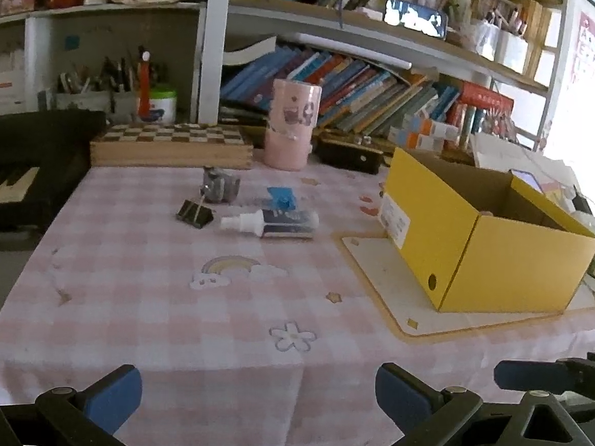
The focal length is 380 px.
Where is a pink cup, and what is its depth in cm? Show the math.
Position in the image: (292, 124)
Endpoints: (267, 122), (313, 129)
Size in the image = sqrt((313 - 267)^2 + (129 - 122)^2) = 47 px
Actual size: about 8.3 cm
Depth = focal length * actual size / size in the image = 380 * 8.3 / 47 = 67.1 cm
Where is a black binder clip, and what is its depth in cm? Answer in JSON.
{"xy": [195, 215], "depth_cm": 46.5}
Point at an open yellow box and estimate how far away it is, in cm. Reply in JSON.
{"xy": [483, 250], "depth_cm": 33.3}
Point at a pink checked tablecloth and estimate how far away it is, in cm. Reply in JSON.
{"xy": [166, 310], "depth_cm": 33.0}
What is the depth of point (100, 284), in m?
0.35
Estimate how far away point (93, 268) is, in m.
0.37
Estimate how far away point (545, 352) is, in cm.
37.2
